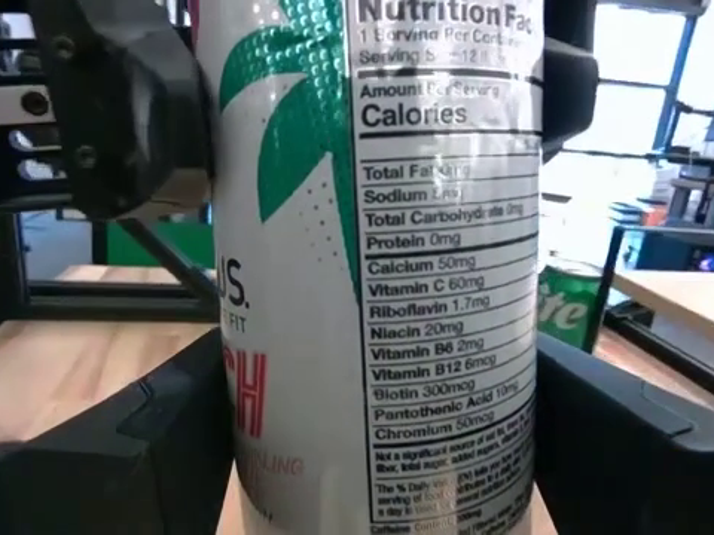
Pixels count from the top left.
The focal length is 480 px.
- does the camera sit more than 70 inches from the spot at pixel (695, 79)
(Y/N)
- Y
- Between the spot at pixel (592, 400) and the spot at pixel (586, 494), how far is it, in inches? Tell me briefly.
- Around 0.6 inches.
- Along the viewing direction, how far away is the spot at pixel (592, 400), in inches? Tell me briefly.
- Estimated at 2.9 inches.
- Give me the range from the camera to the spot at pixel (295, 433). I need it in inches. Tell me briefly.
- 2.8 inches.
- Estimate, in the real 3D scene, the distance from the spot at pixel (665, 297) to the spot at pixel (275, 57). I need it in inches. Tell me briefly.
- Somewhere around 13.5 inches.
- the depth at the spot at pixel (280, 198), in inches? Tell me briefly.
- Somewhere near 2.6 inches.
- How far from the camera would you say the spot at pixel (275, 57) is, in inches? Tell me briefly.
- Close to 2.5 inches.
- What distance is the spot at pixel (586, 494) from the camera at, in inches? Tell me briefly.
- The camera is 3.0 inches from the spot at pixel (586, 494).
